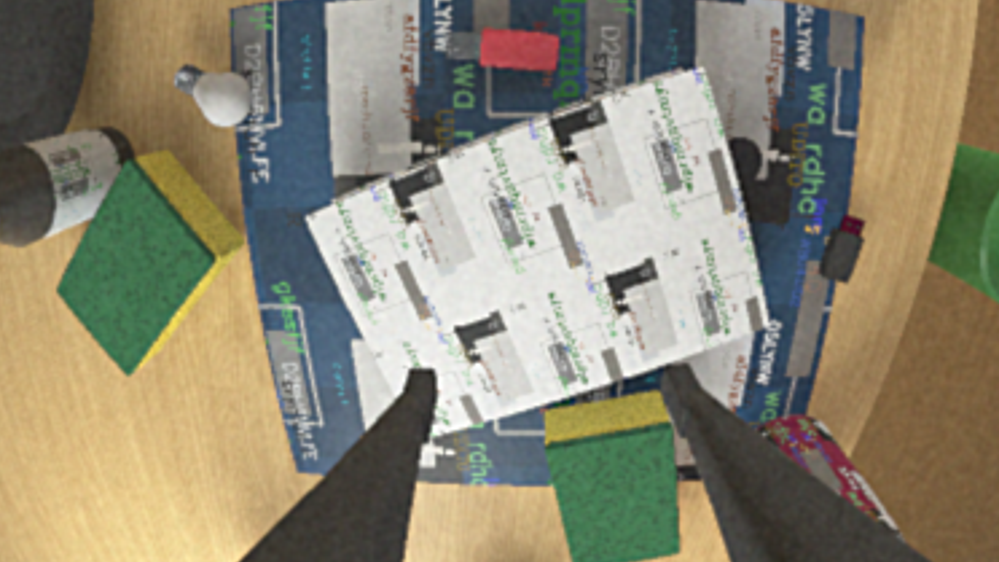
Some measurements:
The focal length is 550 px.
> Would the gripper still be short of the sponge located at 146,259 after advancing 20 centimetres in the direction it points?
No
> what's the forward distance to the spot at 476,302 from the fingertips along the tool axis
Roughly 9.6 centimetres ahead of the tips.
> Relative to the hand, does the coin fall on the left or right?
Confirmed: right.
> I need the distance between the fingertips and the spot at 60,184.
Looks like 24.2 centimetres.
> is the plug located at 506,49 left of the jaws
Yes
